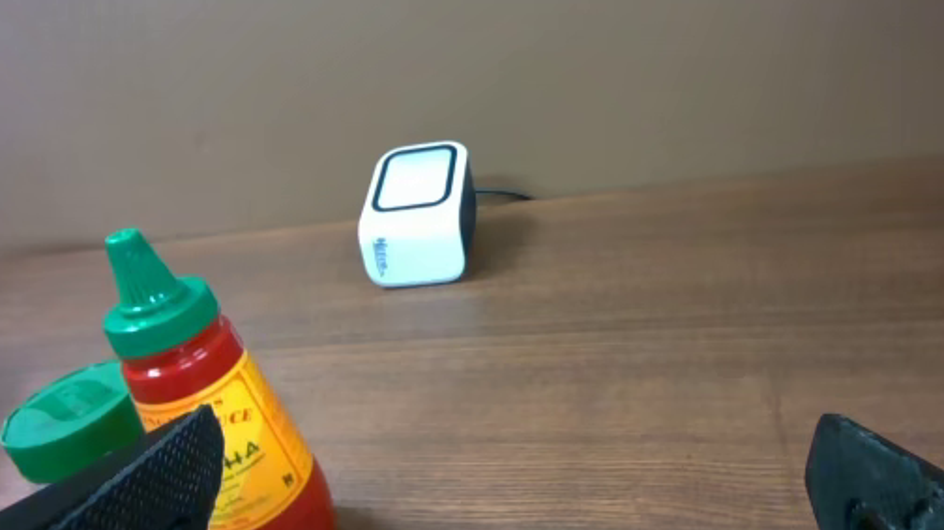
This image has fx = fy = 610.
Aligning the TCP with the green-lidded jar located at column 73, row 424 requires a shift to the left.
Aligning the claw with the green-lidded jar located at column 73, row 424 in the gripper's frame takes 21.6 cm to the left and 14.2 cm down.
